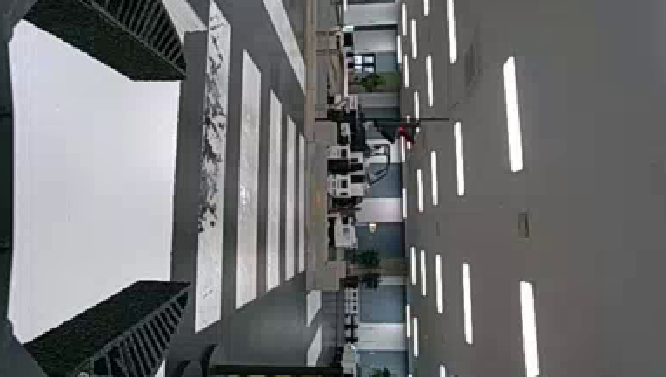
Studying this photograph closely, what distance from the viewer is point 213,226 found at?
2637 mm

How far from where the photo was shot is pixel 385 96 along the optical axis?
47.289 ft

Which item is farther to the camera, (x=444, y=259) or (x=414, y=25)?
(x=414, y=25)

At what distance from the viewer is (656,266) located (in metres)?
2.18

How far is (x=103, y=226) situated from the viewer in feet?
1.47

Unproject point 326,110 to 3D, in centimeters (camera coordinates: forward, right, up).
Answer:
(710.7, -13.2, 148.1)

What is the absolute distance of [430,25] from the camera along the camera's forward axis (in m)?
8.71

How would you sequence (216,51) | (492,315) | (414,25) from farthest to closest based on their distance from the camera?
(414,25) → (492,315) → (216,51)

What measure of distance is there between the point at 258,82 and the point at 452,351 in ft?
20.18

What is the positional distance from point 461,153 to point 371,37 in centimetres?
866.8

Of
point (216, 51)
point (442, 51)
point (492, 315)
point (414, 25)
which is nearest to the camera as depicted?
point (216, 51)

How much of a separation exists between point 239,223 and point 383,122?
4188mm

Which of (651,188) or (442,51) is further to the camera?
(442,51)

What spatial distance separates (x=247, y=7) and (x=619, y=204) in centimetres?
337.9

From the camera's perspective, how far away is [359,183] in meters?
10.32

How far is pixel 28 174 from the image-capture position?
35.0cm

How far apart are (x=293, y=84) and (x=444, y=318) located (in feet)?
18.73

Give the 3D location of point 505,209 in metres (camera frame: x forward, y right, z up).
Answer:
(4.482, 2.035, -0.245)

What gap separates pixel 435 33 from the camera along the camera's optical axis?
8.23 metres

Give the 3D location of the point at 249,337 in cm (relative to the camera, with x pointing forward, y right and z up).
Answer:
(342.2, -75.3, -134.8)

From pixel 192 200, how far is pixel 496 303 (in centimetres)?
408.4

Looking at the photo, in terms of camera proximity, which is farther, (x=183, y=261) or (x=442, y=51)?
(x=442, y=51)

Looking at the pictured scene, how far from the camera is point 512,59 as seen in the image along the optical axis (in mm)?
4155
